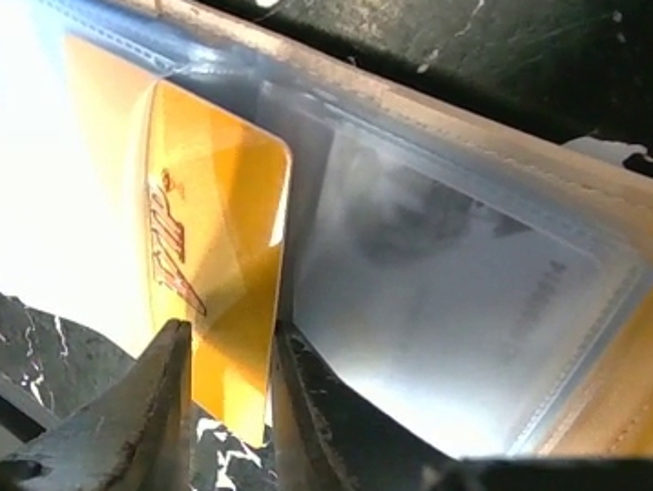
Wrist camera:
So how far away from us is the orange-yellow card @ <217, 221> in this picture? Report lengths in mm. No need to be exact. Format: JSON Answer: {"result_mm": 132}
How far off is the surface at <210, 435> from whoever took this picture? Report lengths in mm. No need to be exact. Format: JSON Answer: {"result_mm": 205}
Please determine whether the surface at <560, 305> is closer to the camera than the surface at <464, 435>. Format: JSON Answer: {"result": true}
distance camera the surface at <208, 163>
Report lengths in mm. No need to be exact. Format: JSON Answer: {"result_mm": 126}
The surface at <228, 296> is how far from the camera? Report lengths in mm. No need to be exact. Format: JSON Answer: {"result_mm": 141}
Between the surface at <354, 154> and the surface at <414, 428>, which is nearer the lens? Format: JSON Answer: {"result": "surface at <354, 154>"}
If I drew a straight line from the surface at <210, 435> to the orange-yellow card @ <217, 221>, how long would it be? Report lengths in mm. No need to be exact. Format: JSON Answer: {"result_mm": 95}
